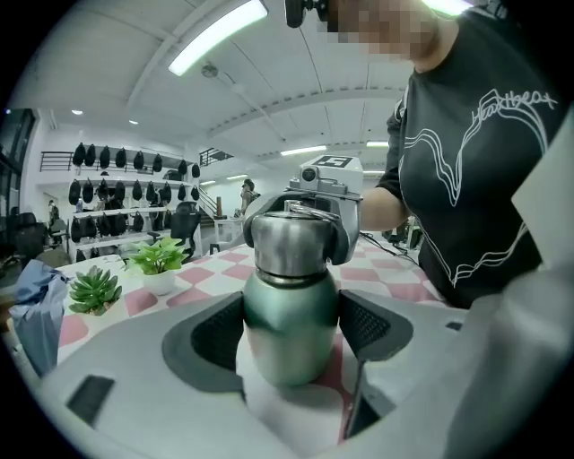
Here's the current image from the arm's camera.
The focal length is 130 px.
How far away from the viewer does the bottle at x=289, y=327 sit? Use a full sentence.
The depth at the bottle at x=289, y=327 is 6.3 cm.

Is the spot at pixel x=284, y=295 nearer to the point the photo was taken from than the spot at pixel x=202, y=164? Return a boolean.
True

Work out whether the spot at pixel x=281, y=143 or the spot at pixel x=366, y=255 is the more distant one. Use a full sentence.
Of the spot at pixel x=281, y=143 and the spot at pixel x=366, y=255, the one sitting further away is the spot at pixel x=281, y=143.

